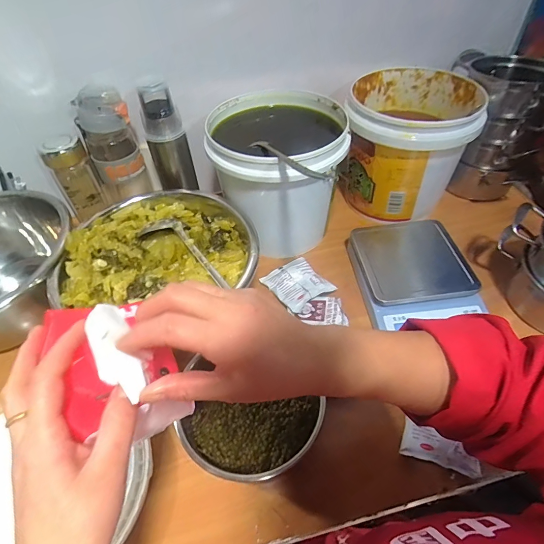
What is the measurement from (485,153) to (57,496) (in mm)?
733

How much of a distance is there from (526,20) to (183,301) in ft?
2.844

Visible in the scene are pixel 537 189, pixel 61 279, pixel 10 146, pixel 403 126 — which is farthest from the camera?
pixel 537 189

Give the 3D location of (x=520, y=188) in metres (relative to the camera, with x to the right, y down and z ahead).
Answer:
(0.483, -0.162, 0.680)

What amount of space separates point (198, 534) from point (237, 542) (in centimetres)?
4.2

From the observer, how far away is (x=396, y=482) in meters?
0.390

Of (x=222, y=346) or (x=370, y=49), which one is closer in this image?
(x=222, y=346)

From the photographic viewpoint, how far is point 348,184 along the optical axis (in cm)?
65.3

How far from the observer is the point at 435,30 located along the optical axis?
62.1cm

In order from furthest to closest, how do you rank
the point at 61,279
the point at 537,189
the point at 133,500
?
the point at 537,189 → the point at 61,279 → the point at 133,500

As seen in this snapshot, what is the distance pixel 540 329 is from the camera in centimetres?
48.8

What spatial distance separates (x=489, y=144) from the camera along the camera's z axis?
23.78 inches

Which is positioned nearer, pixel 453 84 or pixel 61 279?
pixel 61 279

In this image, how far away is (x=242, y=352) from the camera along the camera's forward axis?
0.683 ft

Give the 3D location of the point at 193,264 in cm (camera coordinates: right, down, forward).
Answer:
(-10.3, -1.0, 46.1)

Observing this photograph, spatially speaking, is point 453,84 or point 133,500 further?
point 453,84

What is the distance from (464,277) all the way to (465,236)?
25.4 centimetres

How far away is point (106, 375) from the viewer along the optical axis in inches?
8.62

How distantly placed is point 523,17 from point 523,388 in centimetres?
76.7

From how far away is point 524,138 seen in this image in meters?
0.571

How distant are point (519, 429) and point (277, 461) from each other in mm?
223

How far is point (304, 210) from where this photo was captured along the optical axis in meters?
0.541

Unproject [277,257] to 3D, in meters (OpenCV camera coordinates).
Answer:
(0.010, -0.025, 0.593)
